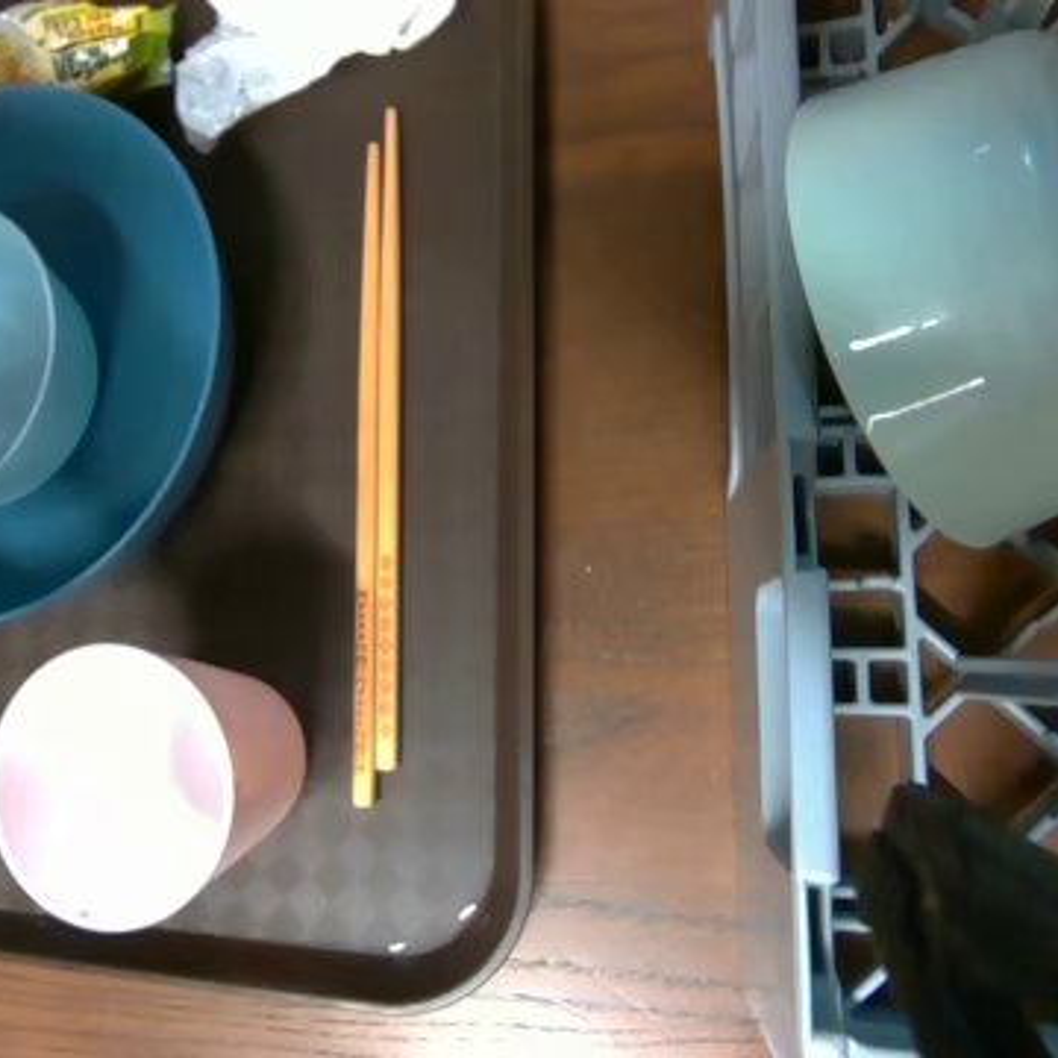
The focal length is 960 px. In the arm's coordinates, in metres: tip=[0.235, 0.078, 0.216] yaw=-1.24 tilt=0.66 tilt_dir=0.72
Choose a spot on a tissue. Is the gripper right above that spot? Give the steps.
Tissue: at (274, 45)
Spot straight below the gripper: (598, 750)
Gap right in the picture ≈ -0.107 m
Gap up in the picture ≈ 0.256 m
Picture right, in the arm's axes = (cos(yaw), sin(yaw)) = (cos(-1.24), sin(-1.24)) = (0.325, -0.946)
Picture up, in the arm's axes = (-sin(yaw), cos(yaw)) = (0.946, 0.325)
Move = gap right × picture right + gap up × picture up = -0.107 × (0.325, -0.946) + 0.256 × (0.946, 0.325) = (0.207, 0.184) m
Target = tip + move = (0.235, 0.078) + (0.207, 0.184) = (0.442, 0.262) m
Distance to move = √(0.207² + 0.184²) = 0.277 m
Lined up (within 0.02 m)? 0.277 ≥ 0.02, so no
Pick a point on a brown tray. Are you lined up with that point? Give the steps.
Brown tray: at (365, 912)
Spot straight below the gripper: (598, 750)
Gap right in the picture ≈ -0.078 m
Gap up in the picture ≈ -0.056 m
Picture right, in the arm's axes = (cos(yaw), sin(yaw)) = (cos(-1.24), sin(-1.24)) = (0.325, -0.946)
Picture up, in the arm's axes = (-sin(yaw), cos(yaw)) = (0.946, 0.325)
Move = gap right × picture right + gap up × picture up = -0.078 × (0.325, -0.946) + (-0.056) × (0.946, 0.325) = (-0.078, 0.056) m
Target = tip + move = (0.235, 0.078) + (-0.078, 0.056) = (0.157, 0.134) m
Distance to move = √((-0.078)² + 0.056²) = 0.096 m
Lined up (within 0.02 m)? 0.096 ≥ 0.02, so no
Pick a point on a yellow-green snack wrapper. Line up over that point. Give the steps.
Yellow-green snack wrapper: at (22, 57)
Spot straight below the gripper: (598, 750)
Gap right in the picture ≈ -0.224 m
Gap up in the picture ≈ 0.278 m
Picture right, in the arm's axes = (cos(yaw), sin(yaw)) = (cos(-1.24), sin(-1.24)) = (0.325, -0.946)
Picture up, in the arm's axes = (-sin(yaw), cos(yaw)) = (0.946, 0.325)
Move = gap right × picture right + gap up × picture up = -0.224 × (0.325, -0.946) + 0.278 × (0.946, 0.325) = (0.190, 0.302) m
Target = tip + move = (0.235, 0.078) + (0.190, 0.302) = (0.425, 0.380) m
Distance to move = √(0.190² + 0.302²) = 0.357 m
Lined up to begin with (within 0.02 m)? 0.357 ≥ 0.02, so no
